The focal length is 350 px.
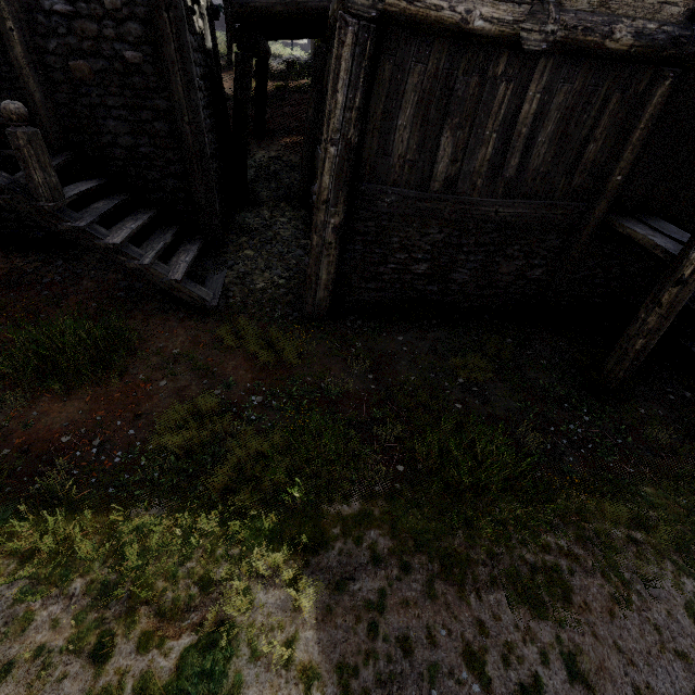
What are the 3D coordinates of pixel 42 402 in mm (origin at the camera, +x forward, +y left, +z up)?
(5012, 4393, -791)

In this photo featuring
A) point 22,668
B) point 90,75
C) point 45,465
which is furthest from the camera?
point 90,75

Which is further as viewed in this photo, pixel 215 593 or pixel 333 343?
pixel 333 343

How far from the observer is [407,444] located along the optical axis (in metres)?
4.88

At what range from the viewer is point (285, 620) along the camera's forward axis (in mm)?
3182

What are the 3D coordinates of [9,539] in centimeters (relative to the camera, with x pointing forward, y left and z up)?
(354, 345, -195)

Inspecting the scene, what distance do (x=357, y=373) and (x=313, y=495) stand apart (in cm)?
240

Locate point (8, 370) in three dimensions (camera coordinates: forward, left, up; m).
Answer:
(5.02, 4.91, -0.34)

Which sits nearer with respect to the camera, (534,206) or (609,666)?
(609,666)

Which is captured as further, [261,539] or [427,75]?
[427,75]

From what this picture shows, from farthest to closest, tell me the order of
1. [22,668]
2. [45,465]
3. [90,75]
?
[90,75], [45,465], [22,668]

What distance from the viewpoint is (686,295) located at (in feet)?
16.8

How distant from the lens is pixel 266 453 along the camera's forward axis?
4.50 metres

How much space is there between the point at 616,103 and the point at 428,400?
5657 millimetres

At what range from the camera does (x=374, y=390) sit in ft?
19.1

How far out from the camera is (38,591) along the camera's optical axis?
3182 mm

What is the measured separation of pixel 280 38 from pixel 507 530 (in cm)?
1485

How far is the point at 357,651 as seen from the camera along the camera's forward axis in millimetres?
3061

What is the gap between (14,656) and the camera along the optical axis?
2842 mm

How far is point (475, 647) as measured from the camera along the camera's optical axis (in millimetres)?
3146

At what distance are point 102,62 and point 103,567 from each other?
26.5ft

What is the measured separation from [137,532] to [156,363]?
2931 mm

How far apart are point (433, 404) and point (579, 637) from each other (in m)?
3.05
